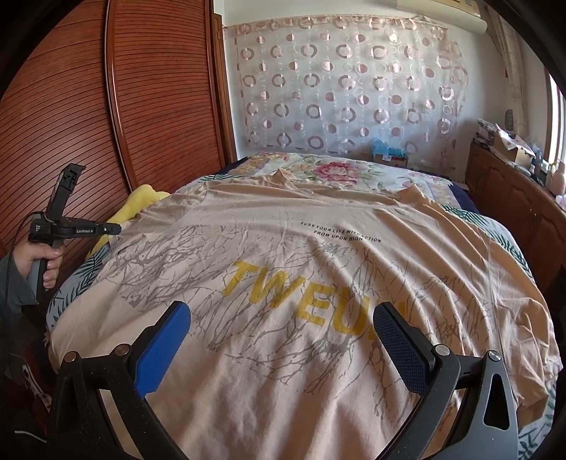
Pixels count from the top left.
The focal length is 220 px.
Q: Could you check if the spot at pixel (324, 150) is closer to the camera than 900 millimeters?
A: no
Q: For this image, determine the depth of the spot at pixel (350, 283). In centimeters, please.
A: Depth: 19 centimeters.
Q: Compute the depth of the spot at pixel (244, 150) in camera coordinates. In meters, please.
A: Around 2.22 meters.
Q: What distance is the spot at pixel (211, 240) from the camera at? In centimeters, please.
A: The spot at pixel (211, 240) sits about 26 centimeters away.
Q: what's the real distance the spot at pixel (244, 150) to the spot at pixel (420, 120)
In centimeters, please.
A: Looks like 180 centimeters.
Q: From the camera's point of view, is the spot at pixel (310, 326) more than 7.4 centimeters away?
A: yes
